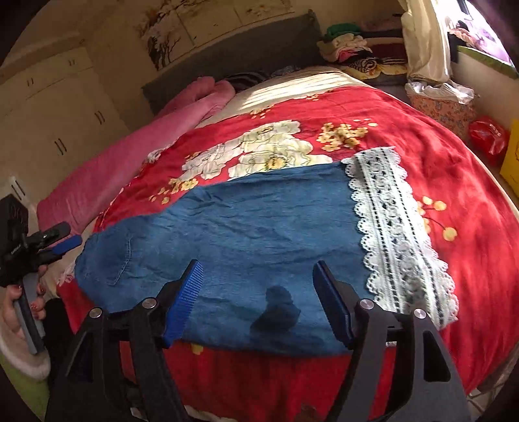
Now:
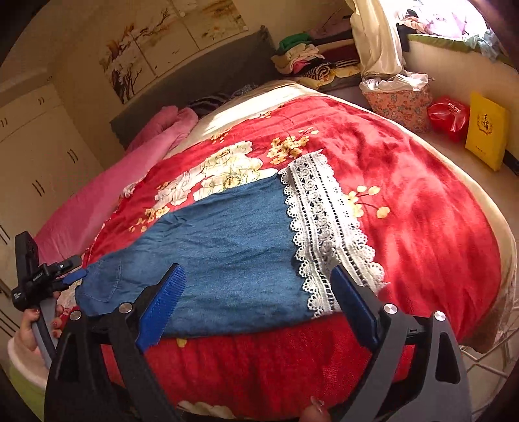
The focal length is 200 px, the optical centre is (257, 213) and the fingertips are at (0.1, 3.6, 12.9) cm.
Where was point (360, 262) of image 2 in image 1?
[442, 291]
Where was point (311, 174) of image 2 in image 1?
[384, 171]
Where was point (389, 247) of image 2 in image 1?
[455, 276]
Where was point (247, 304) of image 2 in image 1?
[300, 323]
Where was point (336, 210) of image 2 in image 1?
[411, 219]
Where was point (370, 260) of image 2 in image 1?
[451, 291]
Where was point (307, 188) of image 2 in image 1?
[379, 186]
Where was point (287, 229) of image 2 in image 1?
[354, 230]
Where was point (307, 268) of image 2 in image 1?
[378, 282]
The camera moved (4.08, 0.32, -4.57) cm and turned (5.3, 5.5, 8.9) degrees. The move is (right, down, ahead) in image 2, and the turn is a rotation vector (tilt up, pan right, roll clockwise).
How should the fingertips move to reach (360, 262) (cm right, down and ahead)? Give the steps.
Match in image 1: (442, 291)
Lens distortion: too large to triangulate
Depth ≈ 15.2 cm
Right of the camera ≈ 8.9 cm
Down from the camera ≈ 4.2 cm
From the fingertips = (right, down, depth) - fingertips = (8.9, 4.2, 15.2) - (0.1, 3.6, 12.9) = (8.8, 0.6, 2.3) cm
Between the fingers? no
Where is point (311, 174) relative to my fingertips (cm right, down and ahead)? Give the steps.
Match in image 1: (384, 171)
Lens distortion: too large to triangulate
Depth ≈ 24.3 cm
Right of the camera ≈ 6.8 cm
Down from the camera ≈ -4.9 cm
From the fingertips = (right, down, depth) - fingertips = (6.8, -4.9, 24.3) - (0.1, 3.6, 12.9) = (6.7, -8.5, 11.4) cm
Between the fingers? no
